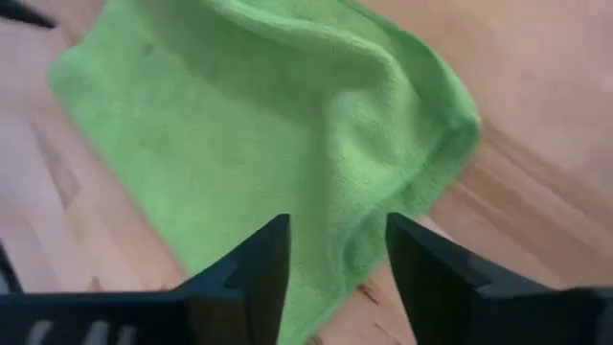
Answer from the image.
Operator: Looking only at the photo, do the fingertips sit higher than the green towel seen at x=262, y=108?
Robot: no
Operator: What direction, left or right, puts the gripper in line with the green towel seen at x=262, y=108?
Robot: left
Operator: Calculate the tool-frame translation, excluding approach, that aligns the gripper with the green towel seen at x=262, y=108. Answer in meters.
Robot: left 0.041; up 0.026
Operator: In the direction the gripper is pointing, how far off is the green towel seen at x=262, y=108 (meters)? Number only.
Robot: 0.099
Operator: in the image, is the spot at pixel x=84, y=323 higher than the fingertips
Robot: no
